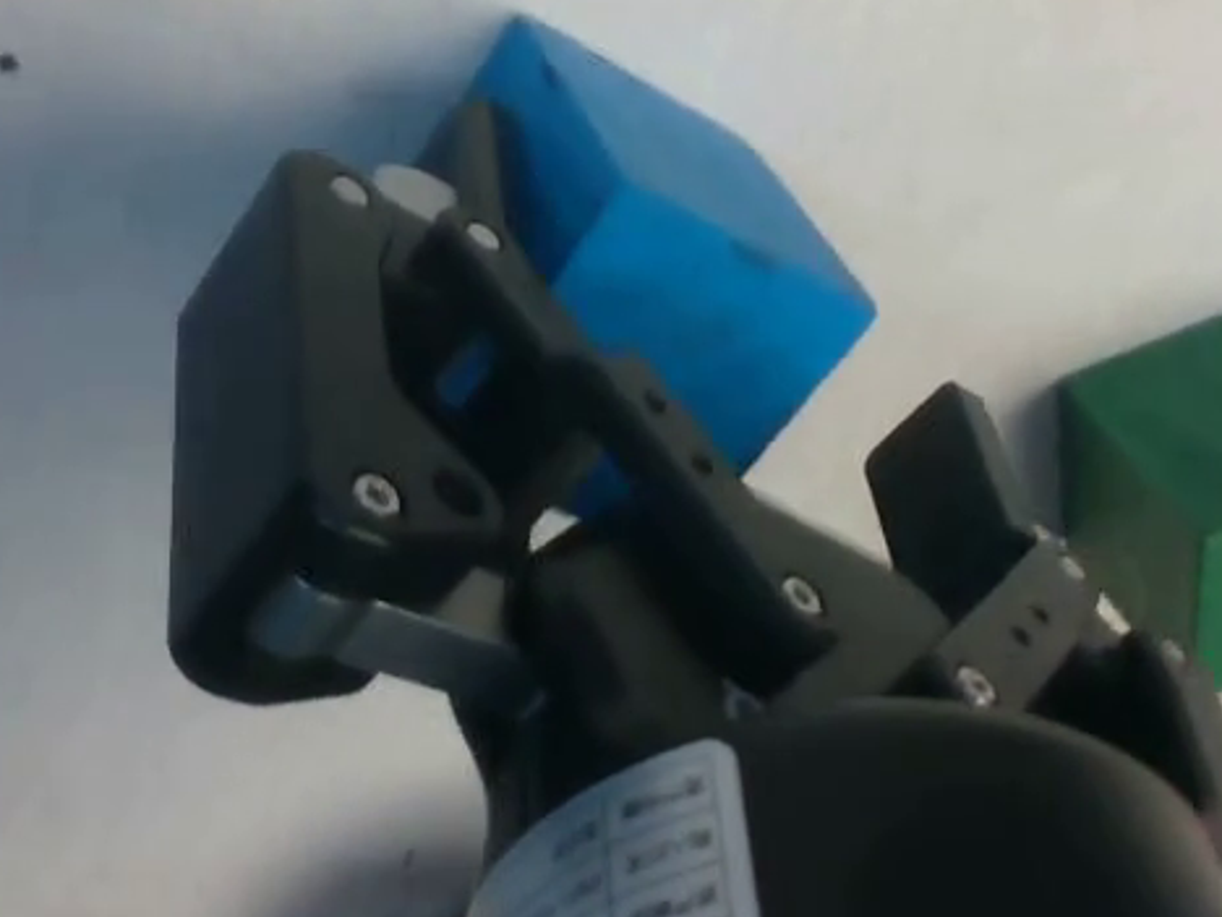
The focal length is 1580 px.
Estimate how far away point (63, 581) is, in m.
0.28
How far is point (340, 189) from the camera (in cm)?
17.9
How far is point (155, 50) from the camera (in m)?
0.22
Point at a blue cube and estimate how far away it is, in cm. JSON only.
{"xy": [674, 249], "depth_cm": 20.6}
